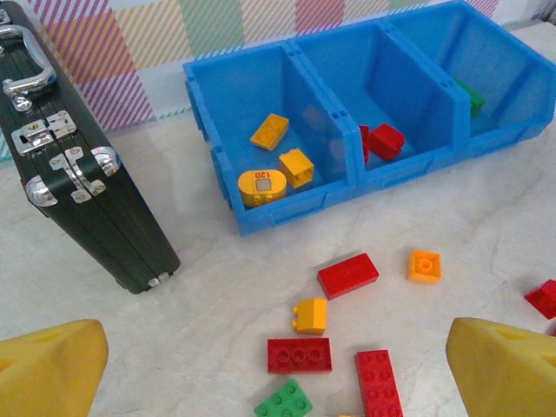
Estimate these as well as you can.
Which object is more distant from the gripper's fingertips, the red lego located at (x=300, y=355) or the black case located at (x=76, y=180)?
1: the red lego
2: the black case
1
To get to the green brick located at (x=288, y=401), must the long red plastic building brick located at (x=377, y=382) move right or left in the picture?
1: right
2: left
2
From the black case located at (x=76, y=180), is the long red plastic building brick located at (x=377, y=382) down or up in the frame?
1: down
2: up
1
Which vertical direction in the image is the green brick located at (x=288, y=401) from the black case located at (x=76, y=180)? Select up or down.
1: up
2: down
2
